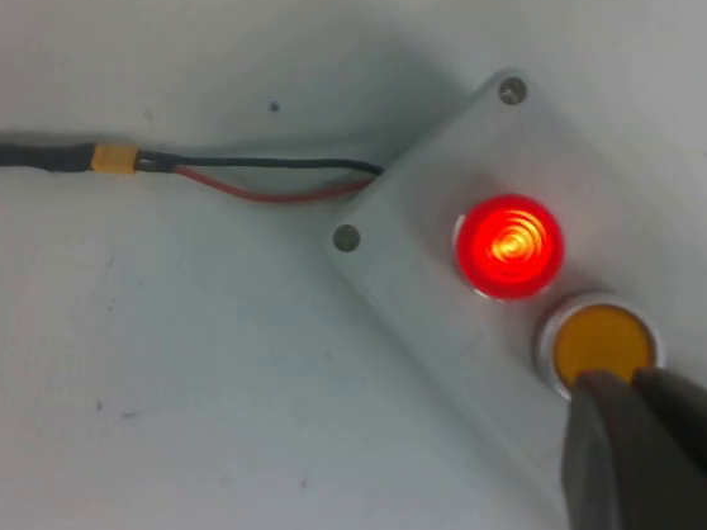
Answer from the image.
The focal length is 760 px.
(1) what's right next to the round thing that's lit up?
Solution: an orange button with a silvery rim is next to it.
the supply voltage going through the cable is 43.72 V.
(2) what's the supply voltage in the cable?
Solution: it's 43.72 V.
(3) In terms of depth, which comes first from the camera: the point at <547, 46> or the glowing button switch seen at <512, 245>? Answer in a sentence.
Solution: It's the glowing button switch seen at <512, 245>.
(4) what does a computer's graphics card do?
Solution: it handles the work of drawing images and video for the screen.
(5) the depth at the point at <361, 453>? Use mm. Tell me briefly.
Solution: Depth: 279mm.
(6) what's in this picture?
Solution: a light grey box with a glowing red light and an orange button sits on a whitish surface, with a cable running to it.
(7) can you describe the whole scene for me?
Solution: a pale grey box with screws in its corners lies at an angle on a whitish, slightly marked surface, with a lit red round light and an orange button on top. a red wire and a black wire run from the box to an orange connector and a thicker black cable on the left. something dark, likely part of the gripper, pokes in at the bottom right.
